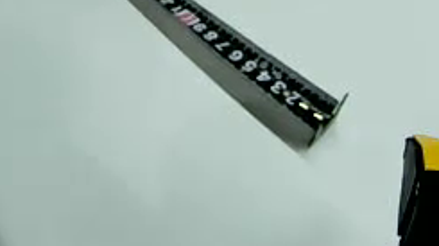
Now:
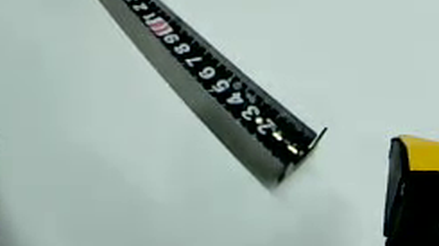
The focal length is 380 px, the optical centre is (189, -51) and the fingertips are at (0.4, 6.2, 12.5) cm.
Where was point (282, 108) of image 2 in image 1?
[306, 81]
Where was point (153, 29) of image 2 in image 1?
[182, 20]
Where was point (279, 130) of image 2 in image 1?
[306, 100]
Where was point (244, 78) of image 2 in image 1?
[269, 57]
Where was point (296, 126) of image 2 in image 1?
[320, 97]
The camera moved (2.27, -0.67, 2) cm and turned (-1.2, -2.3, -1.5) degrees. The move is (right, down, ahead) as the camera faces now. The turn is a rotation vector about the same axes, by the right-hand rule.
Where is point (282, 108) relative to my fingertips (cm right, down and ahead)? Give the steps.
In image 1: (306, 81)
Lens distortion: noticeable, but triangulation still works here
Corrected for the turn = (306, 81) rotated by (1.2, 2.3, 1.5) degrees = (319, 77)
Parallax in x = 319 - 282 = 37 px
Pixels from centre = 319 - 189 = 130 px
Depth = (focal length * move right - pixels from centre * move ahead) / parallax = (380 * 2.27 - 130 * 2) / 37 = (862.6 - 260) / 37 = 602.6 / 37 = 16.3 cm
Right of the camera ~ 4.3 cm
Down from the camera ~ 7.4 cm
Offset = (right, down, depth) - fingertips = (4.3, 7.4, 16.3) - (0.4, 6.2, 12.5) = (3.9, 1.2, 3.8) cm
Is that point where the fingertips would close? no
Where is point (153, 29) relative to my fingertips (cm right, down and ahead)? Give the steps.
In image 1: (182, 20)
Lens distortion: small
Corrected for the turn = (182, 20) rotated by (1.2, 2.3, 1.5) degrees = (196, 12)
Parallax in x = 196 - 153 = 43 px
Pixels from centre = 196 - 189 = 7 px
Depth = (focal length * move right - pixels from centre * move ahead) / parallax = (380 * 2.27 - 7 * 2) / 43 = (862.6 - 14) / 43 = 848.6 / 43 = 19.7 cm
Right of the camera = (x - centre x) * depth / focal length = (153 - 189) * 19.7 / 380 = -1.9 cm
Down from the camera = (y - centre y) * depth / focal length = (29 - (-51)) * 19.7 / 380 = 4.1 cm
Offset = (right, down, depth) - fingertips = (-1.9, 4.1, 19.7) - (0.4, 6.2, 12.5) = (-2.3, -2.1, 7.2) cm
Is that point where the fingertips would close? no
